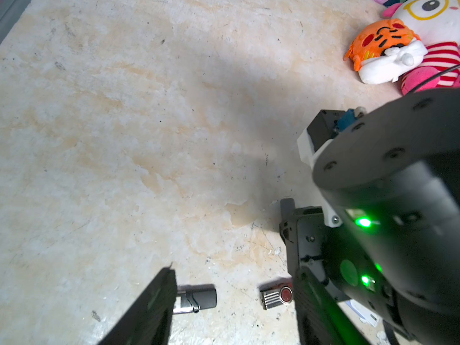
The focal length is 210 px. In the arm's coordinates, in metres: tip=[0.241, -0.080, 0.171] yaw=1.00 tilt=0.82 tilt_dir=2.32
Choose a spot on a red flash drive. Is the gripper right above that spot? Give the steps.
Red flash drive: pixel (276, 296)
Going straight down, the gripper lands at: (204, 249)
Offset right in the image ≈ 0.081 m
Offset up in the image ≈ -0.049 m
Image right, in the arm's axes = (cos(yaw), sin(yaw)) = (cos(1.00), sin(1.00)) = (0.540, 0.841)
Image up, in the arm's axes = (-sin(yaw), cos(yaw)) = (-0.841, 0.540)
Move = offset right × image right + offset up × image up = 0.081 × (0.540, 0.841) + (-0.049) × (-0.841, 0.540) = (0.085, 0.042) m
New position = tip + move = (0.241, -0.080) + (0.085, 0.042) = (0.326, -0.038) m
Distance to move = √(0.085² + 0.042²) = 0.095 m
Lined up (within 0.02 m)? 0.095 ≥ 0.02, so no
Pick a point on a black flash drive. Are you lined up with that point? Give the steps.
Black flash drive: pixel (199, 299)
Going straight down, the gripper lands at: (204, 249)
Offset right in the image ≈ -0.004 m
Offset up in the image ≈ -0.046 m
Image right, in the arm's axes = (cos(yaw), sin(yaw)) = (cos(1.00), sin(1.00)) = (0.540, 0.841)
Image up, in the arm's axes = (-sin(yaw), cos(yaw)) = (-0.841, 0.540)
Move = offset right × image right + offset up × image up = -0.004 × (0.540, 0.841) + (-0.046) × (-0.841, 0.540) = (0.037, -0.028) m
New position = tip + move = (0.241, -0.080) + (0.037, -0.028) = (0.278, -0.108) m
Distance to move = √(0.037² + (-0.028)²) = 0.046 m
Lined up (within 0.02 m)? 0.046 ≥ 0.02, so no
